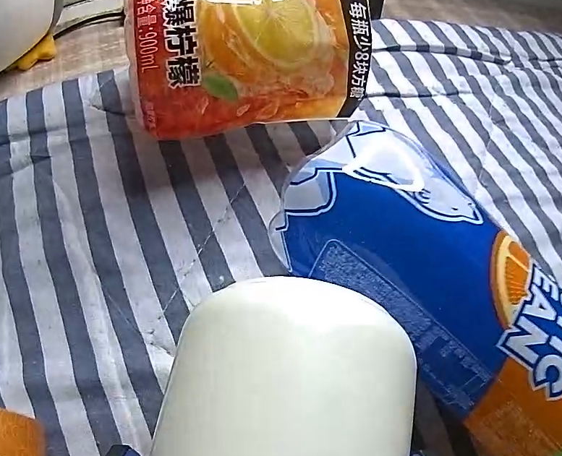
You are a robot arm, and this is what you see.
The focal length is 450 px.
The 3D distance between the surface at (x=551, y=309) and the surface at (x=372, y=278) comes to 5.8 centimetres.
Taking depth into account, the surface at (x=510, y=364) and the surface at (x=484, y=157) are 15.4 centimetres apart.
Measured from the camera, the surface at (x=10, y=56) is 24.4 centimetres away.
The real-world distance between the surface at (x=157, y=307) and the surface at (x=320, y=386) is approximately 9.7 centimetres.
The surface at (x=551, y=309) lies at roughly 11.7 centimetres from the camera.
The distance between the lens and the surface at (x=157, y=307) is 16.9 centimetres.
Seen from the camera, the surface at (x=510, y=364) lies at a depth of 11.3 centimetres.
